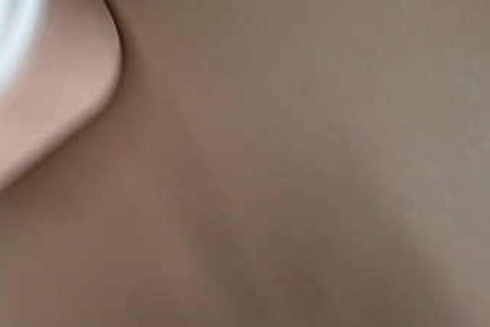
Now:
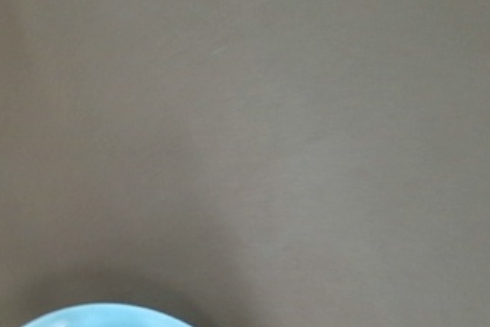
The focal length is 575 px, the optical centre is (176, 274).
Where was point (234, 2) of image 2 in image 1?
[434, 169]
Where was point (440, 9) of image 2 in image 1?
out of view
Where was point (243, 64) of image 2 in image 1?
[447, 226]
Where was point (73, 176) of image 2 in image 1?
out of view
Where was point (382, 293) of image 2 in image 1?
out of view
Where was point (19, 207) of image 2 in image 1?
out of view
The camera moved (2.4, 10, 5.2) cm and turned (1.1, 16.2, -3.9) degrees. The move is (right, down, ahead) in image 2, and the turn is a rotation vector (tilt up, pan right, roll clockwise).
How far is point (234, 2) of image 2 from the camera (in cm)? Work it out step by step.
Match in image 1: (434, 169)
Lens distortion: small
Corrected for the turn = (434, 169) rotated by (-1.1, -16.2, 3.9) degrees = (262, 199)
Shift in y = 199 - 2 = 197 px
Pixels from centre = 199 - 274 = -75 px
Depth = (focal length × move down - pixels from centre × move ahead) / shift = (575 × 10 - (-75) × 5.2) / 197 = (5750 - (-390)) / 197 = 6140 / 197 = 31.2 cm
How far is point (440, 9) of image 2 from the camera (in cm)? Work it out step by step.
Match in image 1: out of view, so can't triangulate
Depth by eye ≈ 29.7 cm
